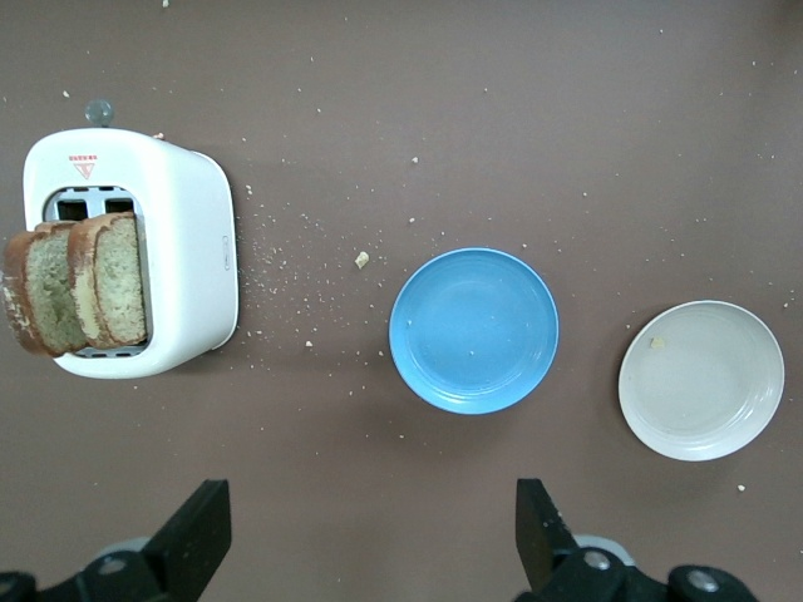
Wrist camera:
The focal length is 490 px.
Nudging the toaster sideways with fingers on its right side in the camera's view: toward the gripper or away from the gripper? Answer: away from the gripper
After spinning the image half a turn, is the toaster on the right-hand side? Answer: yes
